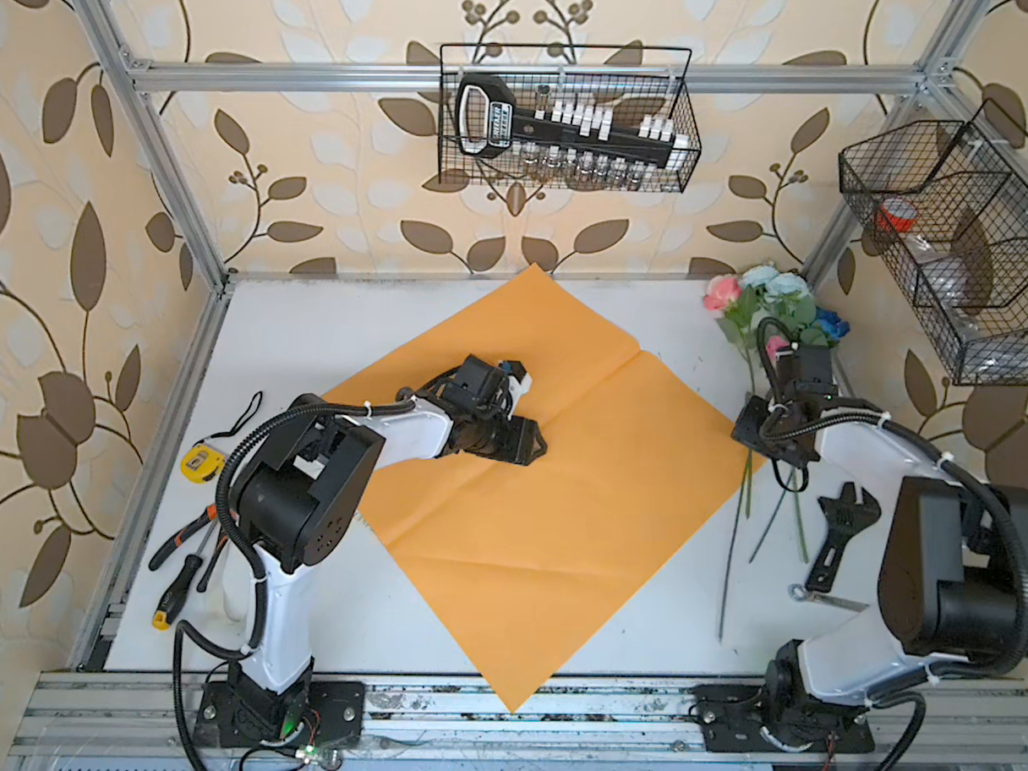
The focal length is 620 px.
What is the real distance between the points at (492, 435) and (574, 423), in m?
0.221
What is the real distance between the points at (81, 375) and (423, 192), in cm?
60.9
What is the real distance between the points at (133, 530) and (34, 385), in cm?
29.7
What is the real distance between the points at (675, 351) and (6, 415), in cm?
99.6
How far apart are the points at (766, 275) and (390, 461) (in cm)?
85.4
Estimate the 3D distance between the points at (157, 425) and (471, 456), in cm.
56.6
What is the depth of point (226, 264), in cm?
125.8
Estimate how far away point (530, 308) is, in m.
1.184
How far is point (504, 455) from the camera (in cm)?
88.2
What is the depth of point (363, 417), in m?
0.592
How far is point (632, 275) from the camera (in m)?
1.251
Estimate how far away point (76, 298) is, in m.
0.853
